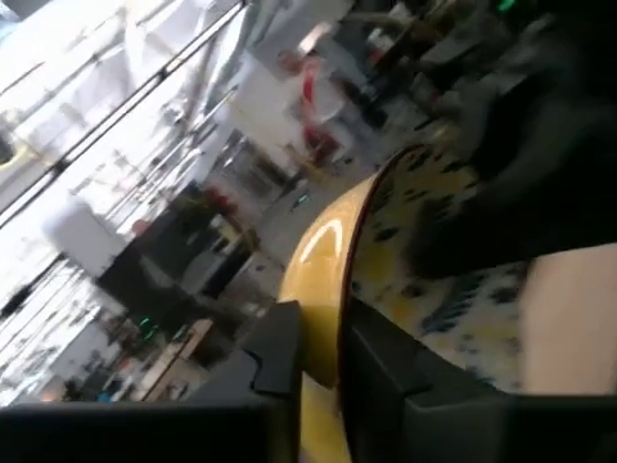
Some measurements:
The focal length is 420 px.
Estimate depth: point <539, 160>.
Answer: roughly 0.16 m
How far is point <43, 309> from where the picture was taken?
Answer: roughly 3.58 m
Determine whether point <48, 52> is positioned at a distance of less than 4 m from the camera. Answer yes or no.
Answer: yes
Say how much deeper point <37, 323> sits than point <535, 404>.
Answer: roughly 3.52 m
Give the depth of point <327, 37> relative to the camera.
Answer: roughly 3.44 m
